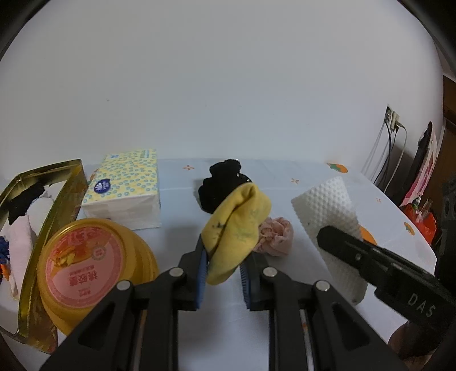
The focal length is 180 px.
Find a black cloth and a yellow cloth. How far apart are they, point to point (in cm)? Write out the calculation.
Black cloth: at (227, 178), depth ≈ 21.2 cm
Yellow cloth: at (230, 233), depth ≈ 8.6 cm
Offset in the image plane ≈ 3.9 cm
Depth offset = 21.2 − 8.6 = 12.6 cm
Distance = √(offset in the image plane² + depth offset²) = √(3.9² + 12.6²) = 13.2 cm
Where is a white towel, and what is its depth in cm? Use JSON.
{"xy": [325, 205], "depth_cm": 11.4}
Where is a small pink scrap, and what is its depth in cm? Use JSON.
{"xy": [276, 232], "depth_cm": 17.9}
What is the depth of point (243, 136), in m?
0.367
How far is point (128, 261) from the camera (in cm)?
10.2
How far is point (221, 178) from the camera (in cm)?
21.8
